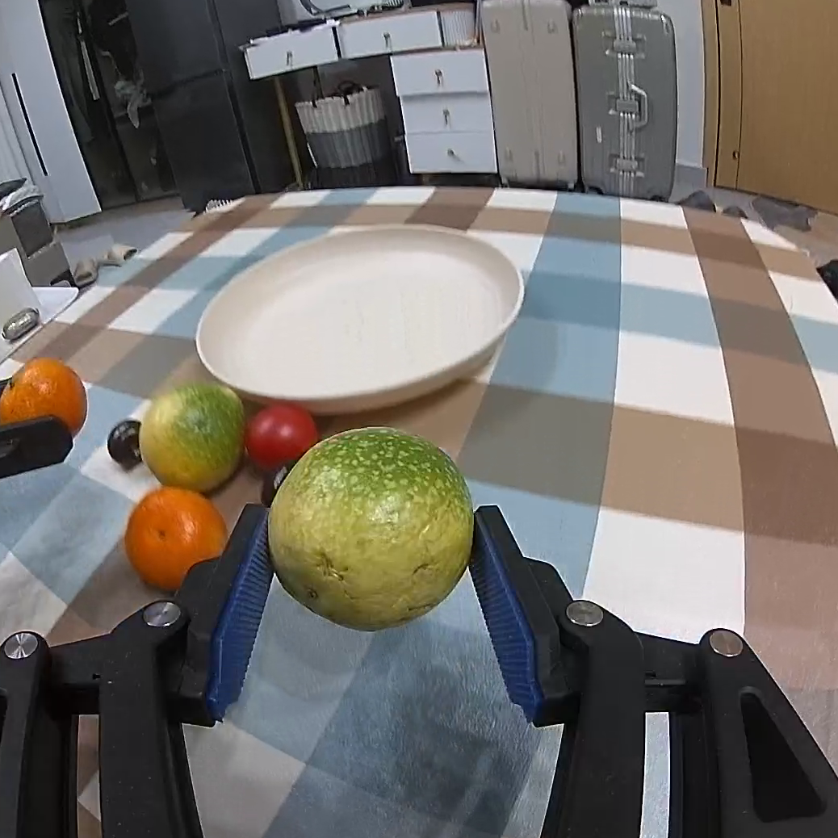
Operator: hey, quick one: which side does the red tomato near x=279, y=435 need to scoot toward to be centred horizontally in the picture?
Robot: right
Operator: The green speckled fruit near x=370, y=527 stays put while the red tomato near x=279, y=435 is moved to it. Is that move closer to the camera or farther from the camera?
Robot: closer
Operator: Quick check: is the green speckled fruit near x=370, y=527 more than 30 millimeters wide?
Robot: yep
